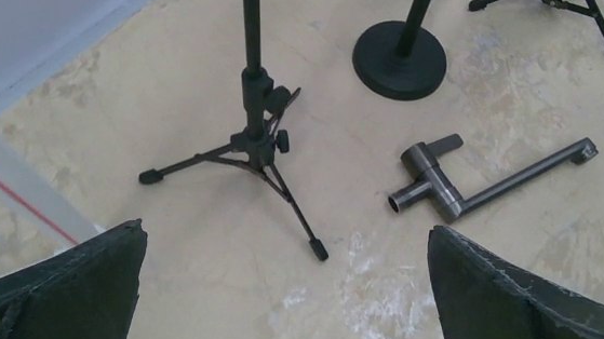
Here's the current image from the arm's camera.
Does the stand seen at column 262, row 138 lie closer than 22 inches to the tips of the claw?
Yes
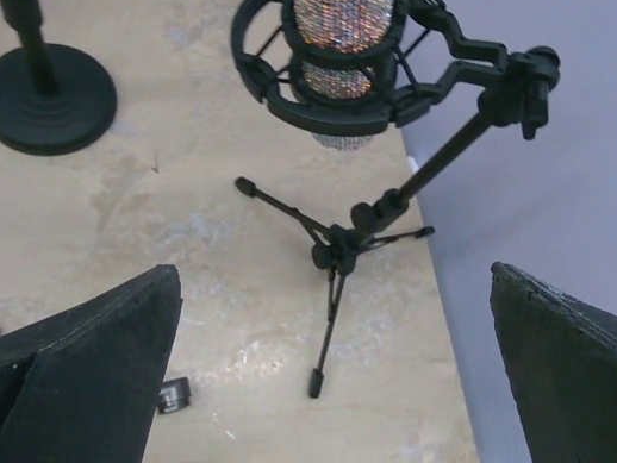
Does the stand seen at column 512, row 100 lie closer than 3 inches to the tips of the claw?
No
